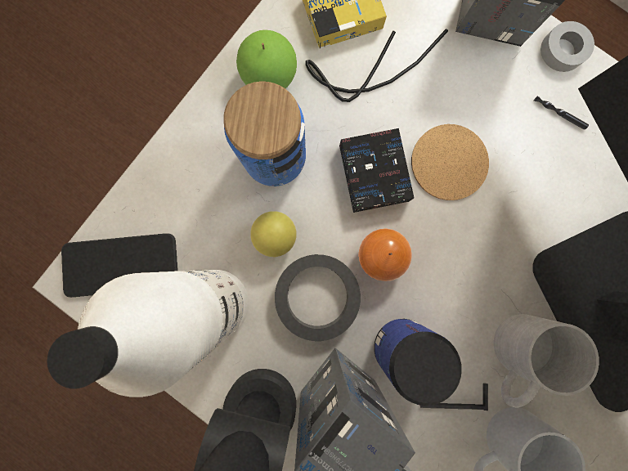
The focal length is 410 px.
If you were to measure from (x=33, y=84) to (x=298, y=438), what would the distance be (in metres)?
1.569

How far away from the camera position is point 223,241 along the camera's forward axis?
0.531 m

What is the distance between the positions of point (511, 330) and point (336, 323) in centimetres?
21.0

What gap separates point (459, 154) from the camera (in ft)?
1.763

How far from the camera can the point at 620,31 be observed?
1426 mm

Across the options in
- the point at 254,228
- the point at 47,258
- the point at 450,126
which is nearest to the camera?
the point at 254,228

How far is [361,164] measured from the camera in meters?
0.509

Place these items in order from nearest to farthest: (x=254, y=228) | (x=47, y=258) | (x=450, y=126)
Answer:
(x=254, y=228)
(x=450, y=126)
(x=47, y=258)

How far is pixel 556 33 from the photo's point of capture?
535mm

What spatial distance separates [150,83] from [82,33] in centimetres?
30.6

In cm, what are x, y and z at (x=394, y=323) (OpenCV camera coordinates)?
(9.9, 10.8, 50.0)

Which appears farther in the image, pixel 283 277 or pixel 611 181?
pixel 611 181

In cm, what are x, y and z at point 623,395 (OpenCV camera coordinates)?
(38.6, 19.9, 51.1)

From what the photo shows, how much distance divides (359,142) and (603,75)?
0.839 feet

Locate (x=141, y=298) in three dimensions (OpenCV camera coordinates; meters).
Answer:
(-0.114, 0.041, 0.270)

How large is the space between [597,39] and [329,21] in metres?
1.387

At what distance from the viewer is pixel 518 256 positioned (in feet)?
1.746

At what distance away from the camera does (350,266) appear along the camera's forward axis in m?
0.530

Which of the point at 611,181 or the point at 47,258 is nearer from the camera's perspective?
the point at 611,181

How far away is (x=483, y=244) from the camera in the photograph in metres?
0.533

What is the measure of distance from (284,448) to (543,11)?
0.553 meters

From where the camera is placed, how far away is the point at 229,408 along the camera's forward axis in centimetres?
48.1

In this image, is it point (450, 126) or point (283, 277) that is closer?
point (283, 277)
